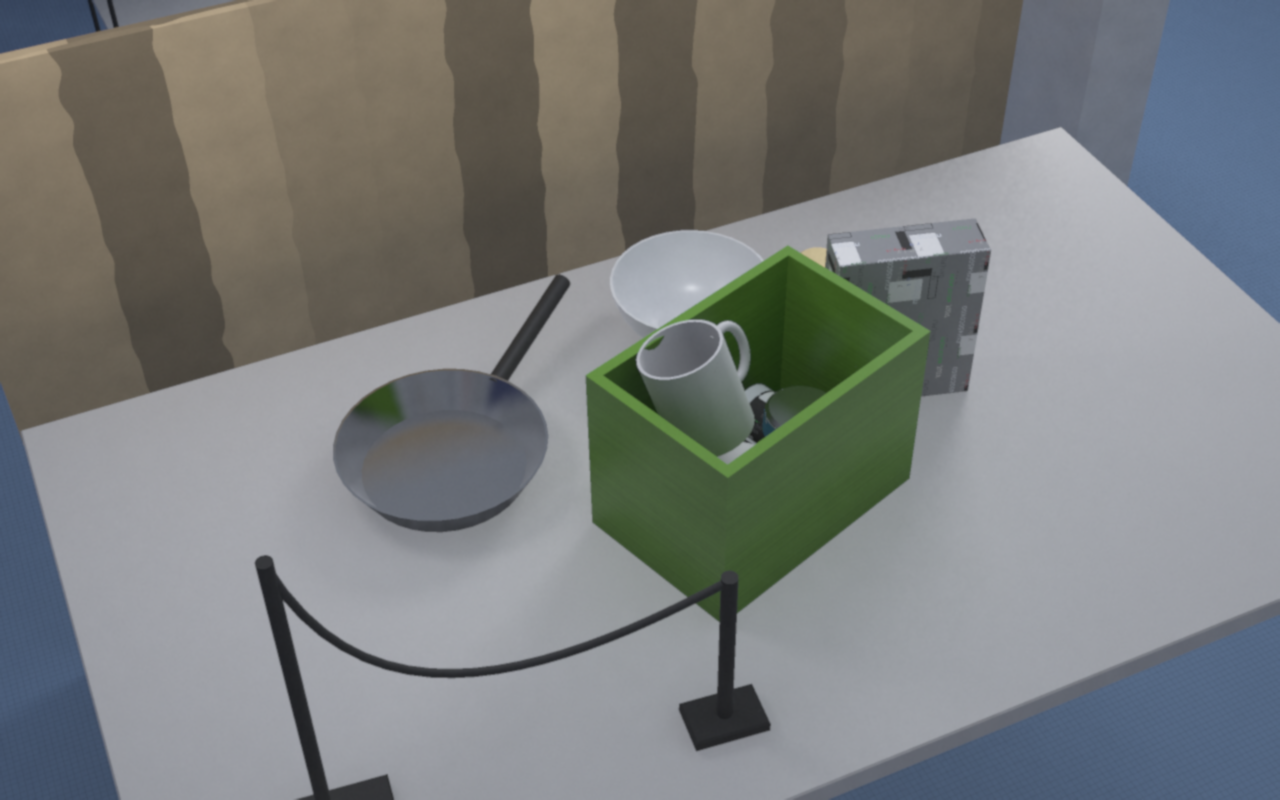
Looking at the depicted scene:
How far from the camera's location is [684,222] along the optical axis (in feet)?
7.92

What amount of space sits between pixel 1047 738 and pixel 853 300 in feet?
2.96

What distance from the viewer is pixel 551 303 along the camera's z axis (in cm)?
203.6

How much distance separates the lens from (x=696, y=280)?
213.6 cm

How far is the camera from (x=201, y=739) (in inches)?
65.53

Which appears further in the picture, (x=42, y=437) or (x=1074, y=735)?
(x=1074, y=735)

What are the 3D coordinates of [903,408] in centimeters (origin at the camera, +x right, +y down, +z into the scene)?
(28.0, 0.9, 180.5)

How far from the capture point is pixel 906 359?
175.1 cm

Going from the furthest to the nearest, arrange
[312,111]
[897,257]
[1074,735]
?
[1074,735] → [312,111] → [897,257]

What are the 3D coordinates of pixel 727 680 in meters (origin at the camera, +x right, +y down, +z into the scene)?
(0.083, 0.266, 1.614)

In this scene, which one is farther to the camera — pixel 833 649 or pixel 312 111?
pixel 312 111

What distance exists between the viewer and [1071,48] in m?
2.91

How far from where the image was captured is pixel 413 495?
189.3cm

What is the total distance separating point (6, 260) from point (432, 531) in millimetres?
617

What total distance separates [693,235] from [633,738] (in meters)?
0.71

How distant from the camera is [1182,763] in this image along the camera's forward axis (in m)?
2.37

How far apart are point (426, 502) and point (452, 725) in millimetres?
301
